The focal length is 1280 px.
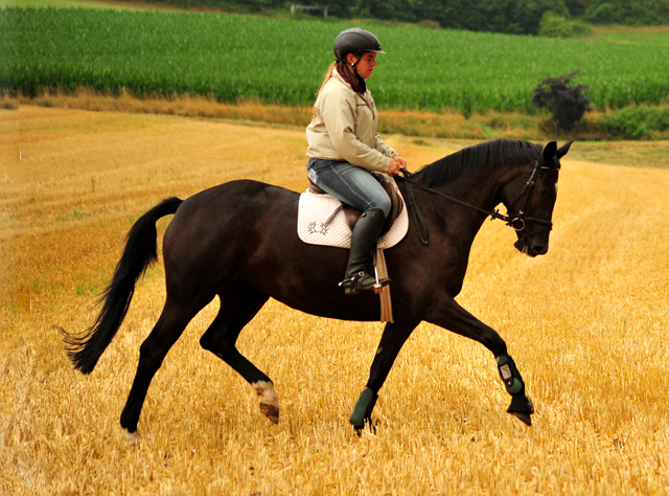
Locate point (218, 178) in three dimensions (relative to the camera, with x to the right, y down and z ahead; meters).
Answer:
(-2.77, -1.67, 30.70)

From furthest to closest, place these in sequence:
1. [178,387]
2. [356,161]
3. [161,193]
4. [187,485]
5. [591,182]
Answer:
1. [591,182]
2. [161,193]
3. [178,387]
4. [356,161]
5. [187,485]

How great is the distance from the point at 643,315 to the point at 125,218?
462 inches

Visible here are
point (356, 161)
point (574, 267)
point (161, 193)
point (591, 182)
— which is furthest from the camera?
point (591, 182)

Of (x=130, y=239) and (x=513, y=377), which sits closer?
(x=513, y=377)

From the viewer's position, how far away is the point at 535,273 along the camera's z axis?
19.6m

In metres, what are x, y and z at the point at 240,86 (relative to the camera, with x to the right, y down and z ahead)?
(-4.66, -8.05, 63.69)

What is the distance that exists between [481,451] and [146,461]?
7.38 ft

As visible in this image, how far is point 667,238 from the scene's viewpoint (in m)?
23.8

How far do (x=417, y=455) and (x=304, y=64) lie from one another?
6830 cm

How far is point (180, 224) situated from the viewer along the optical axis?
977cm

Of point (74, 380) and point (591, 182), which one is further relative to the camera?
point (591, 182)

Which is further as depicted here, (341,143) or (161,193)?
(161,193)

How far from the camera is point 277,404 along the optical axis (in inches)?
388

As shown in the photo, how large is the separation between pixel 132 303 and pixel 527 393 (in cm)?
745

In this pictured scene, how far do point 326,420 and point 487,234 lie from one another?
16.1 metres

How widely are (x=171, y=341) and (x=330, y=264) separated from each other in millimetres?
1335

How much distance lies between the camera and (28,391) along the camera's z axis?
10.8m

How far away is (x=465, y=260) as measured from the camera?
949 centimetres

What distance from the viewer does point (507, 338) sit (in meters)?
13.5

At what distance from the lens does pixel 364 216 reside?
8.98 metres

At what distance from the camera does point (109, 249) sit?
68.1 feet

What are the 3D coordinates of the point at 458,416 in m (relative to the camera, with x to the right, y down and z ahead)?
(0.97, 1.32, 9.99)
